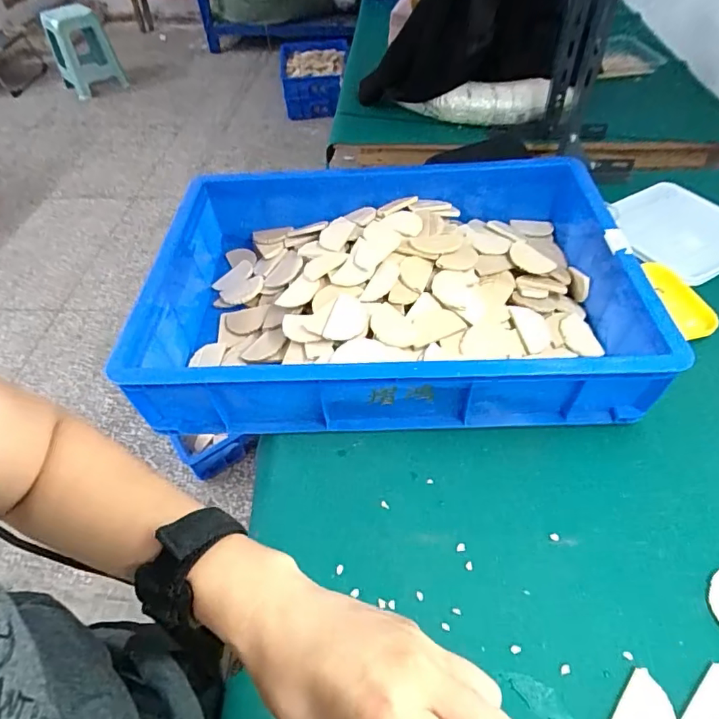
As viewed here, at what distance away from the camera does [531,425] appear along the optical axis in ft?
1.887

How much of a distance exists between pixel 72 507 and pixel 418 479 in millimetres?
351

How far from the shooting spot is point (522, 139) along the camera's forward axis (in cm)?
112.5

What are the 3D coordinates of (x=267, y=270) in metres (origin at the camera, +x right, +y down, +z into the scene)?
(-0.141, -0.137, 0.752)

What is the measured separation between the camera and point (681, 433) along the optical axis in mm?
561

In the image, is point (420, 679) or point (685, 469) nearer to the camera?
point (420, 679)

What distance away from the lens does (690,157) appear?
103.8cm

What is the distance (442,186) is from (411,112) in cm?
45.1

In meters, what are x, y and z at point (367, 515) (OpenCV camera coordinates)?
(0.009, 0.166, 0.522)

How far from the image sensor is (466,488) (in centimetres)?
53.1

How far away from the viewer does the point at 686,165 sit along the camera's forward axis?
3.361ft

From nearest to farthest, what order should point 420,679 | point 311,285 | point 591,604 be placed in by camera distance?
1. point 420,679
2. point 591,604
3. point 311,285

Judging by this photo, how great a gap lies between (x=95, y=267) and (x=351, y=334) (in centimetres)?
184.2

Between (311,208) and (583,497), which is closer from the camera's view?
(583,497)

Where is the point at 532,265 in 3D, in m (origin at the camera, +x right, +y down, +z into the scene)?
(0.251, -0.137, 0.701)

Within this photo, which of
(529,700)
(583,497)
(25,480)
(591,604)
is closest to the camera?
(25,480)

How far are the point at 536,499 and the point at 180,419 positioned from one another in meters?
0.414

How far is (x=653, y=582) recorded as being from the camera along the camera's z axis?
0.462 metres

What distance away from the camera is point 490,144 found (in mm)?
1144

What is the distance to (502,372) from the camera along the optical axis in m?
0.488

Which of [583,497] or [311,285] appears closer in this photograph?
[583,497]

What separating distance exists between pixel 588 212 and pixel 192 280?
630 millimetres

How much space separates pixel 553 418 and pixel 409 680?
16.84 inches
